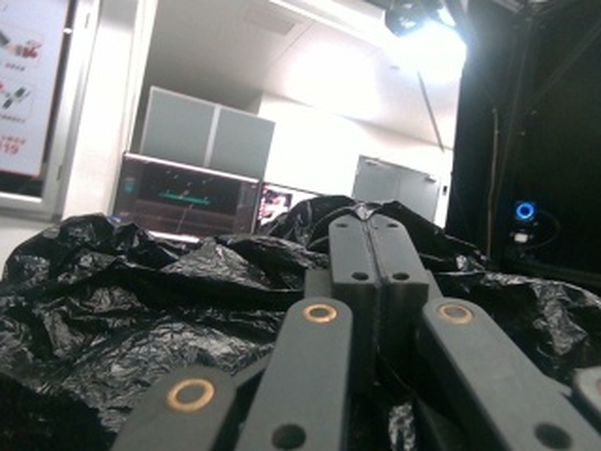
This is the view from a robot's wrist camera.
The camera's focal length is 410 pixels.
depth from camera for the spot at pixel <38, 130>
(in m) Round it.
1.26 meters.
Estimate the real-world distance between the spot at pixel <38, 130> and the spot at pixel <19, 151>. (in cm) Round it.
8 centimeters.
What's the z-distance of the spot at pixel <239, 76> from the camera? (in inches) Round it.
166 inches.
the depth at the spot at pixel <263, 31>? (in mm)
3427 millimeters.
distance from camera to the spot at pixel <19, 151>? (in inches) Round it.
49 inches.
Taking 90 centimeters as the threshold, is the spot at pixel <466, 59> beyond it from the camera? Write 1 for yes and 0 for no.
1
